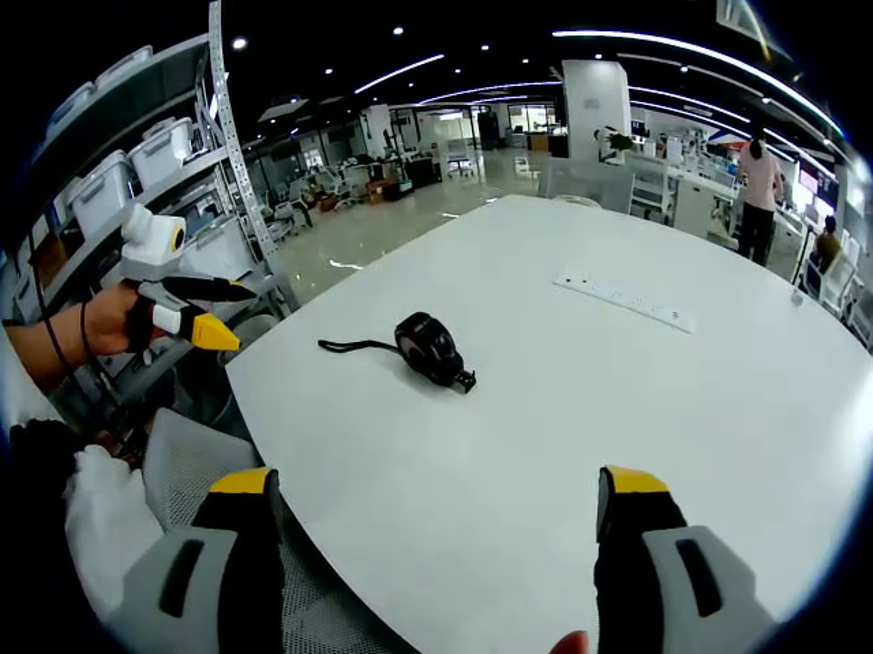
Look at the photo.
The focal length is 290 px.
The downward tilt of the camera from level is 38 degrees.
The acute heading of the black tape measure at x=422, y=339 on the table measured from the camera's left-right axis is 16 degrees.
